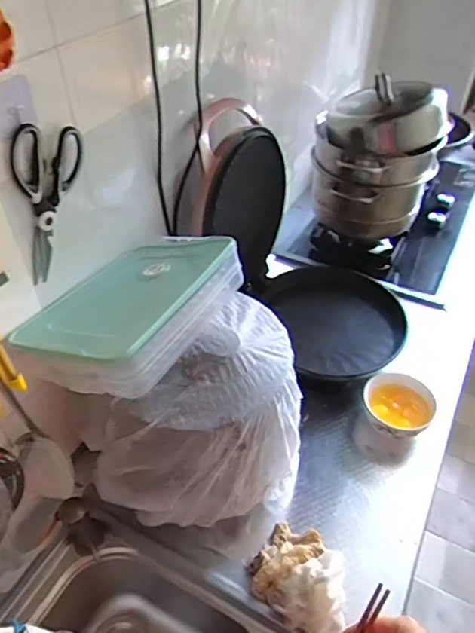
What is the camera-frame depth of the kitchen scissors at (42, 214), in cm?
64.4
